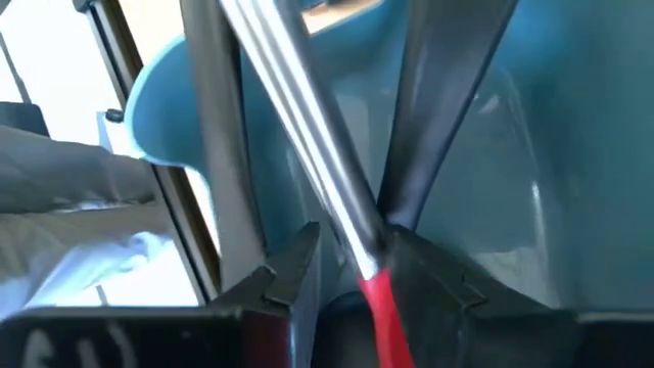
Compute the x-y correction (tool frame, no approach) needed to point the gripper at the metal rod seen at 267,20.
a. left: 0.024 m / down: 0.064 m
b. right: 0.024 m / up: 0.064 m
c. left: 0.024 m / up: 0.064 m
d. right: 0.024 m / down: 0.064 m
c
